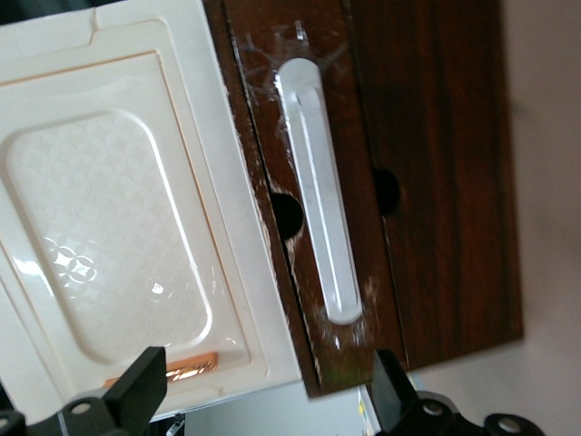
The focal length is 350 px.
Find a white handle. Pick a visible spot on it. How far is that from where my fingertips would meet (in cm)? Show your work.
Where the fingertips would meet: pixel (267, 336), depth: about 16.3 cm
White handle: pixel (300, 84), depth: about 23.7 cm
Forward = object depth - fingertip depth = 23.7 - 16.3 = 7.4 cm
Right of the fingertips: about 1.7 cm
Down from the fingertips: about -14.6 cm
Distance = sqrt(forward^2 + right^2 + down^2) = sqrt(7.4^2 + 1.7^2 + (-14.6)^2) = 16.5 cm
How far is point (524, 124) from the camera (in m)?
0.260
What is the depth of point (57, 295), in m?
0.289
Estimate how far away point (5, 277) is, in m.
0.280
